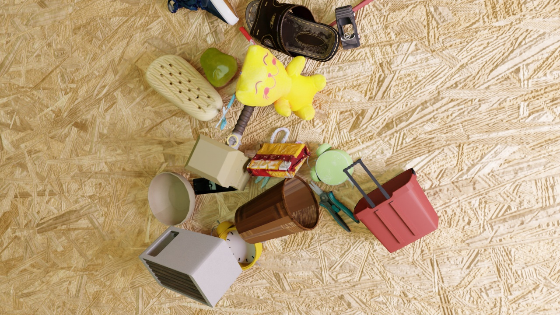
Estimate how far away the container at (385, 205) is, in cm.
83.0
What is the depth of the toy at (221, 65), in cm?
101.5
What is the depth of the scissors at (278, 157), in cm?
100.0
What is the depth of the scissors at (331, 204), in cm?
93.5
